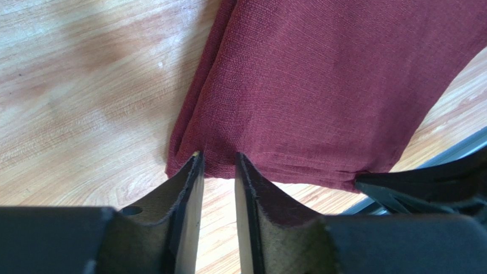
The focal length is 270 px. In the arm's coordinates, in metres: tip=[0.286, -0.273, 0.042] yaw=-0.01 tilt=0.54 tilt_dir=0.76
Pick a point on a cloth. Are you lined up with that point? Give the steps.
Cloth: pixel (341, 46)
Where the gripper would land: (207, 142)
Error right in the image ≈ 0.101 m
Error up in the image ≈ 0.047 m
Image right, in the arm's axes = (cos(yaw), sin(yaw)) = (cos(-0.01), sin(-0.01)) = (1.000, -0.010)
Image up, in the arm's axes = (-sin(yaw), cos(yaw)) = (0.010, 1.000)
Move = error right * image right + error up * image up = 0.101 * (1.000, -0.010) + 0.047 * (0.010, 1.000) = (0.101, 0.046) m
New position = tip + move = (0.286, -0.273) + (0.101, 0.046) = (0.387, -0.227) m
Length of the move = sqrt(0.101^2 + 0.046^2) = 0.111 m
Lined up (within 0.02 m)? 0.111 >= 0.02, so no
